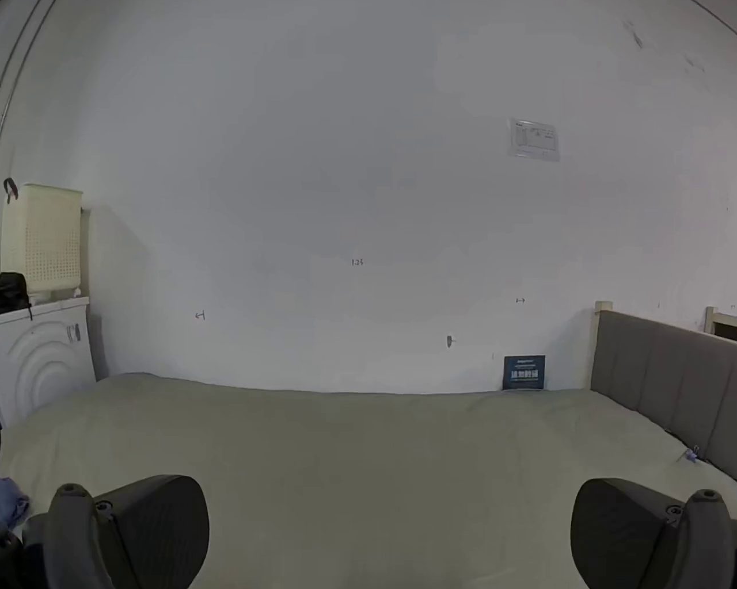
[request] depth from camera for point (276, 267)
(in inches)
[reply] about 46.2 inches
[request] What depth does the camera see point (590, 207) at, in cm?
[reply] about 108.5 centimetres
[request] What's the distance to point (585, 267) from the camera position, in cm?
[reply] about 110.3 centimetres
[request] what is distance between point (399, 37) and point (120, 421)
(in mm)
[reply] about 1703 millimetres
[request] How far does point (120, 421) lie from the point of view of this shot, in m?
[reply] about 0.764 metres
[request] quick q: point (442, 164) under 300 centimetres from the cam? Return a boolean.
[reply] true
